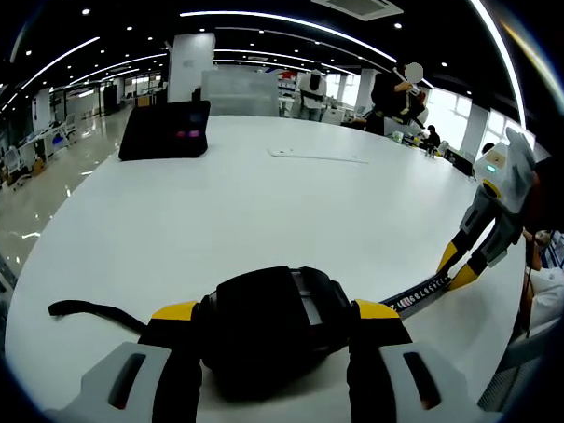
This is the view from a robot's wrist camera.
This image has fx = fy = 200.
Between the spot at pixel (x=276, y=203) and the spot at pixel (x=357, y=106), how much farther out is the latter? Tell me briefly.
About 482.4 centimetres further away.
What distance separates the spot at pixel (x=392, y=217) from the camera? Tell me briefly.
Approximately 30.8 centimetres.
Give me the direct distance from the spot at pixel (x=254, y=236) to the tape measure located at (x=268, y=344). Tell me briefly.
Best guess: 16.4 centimetres.
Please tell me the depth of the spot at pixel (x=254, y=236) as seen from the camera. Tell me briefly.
It's 22.7 centimetres away.
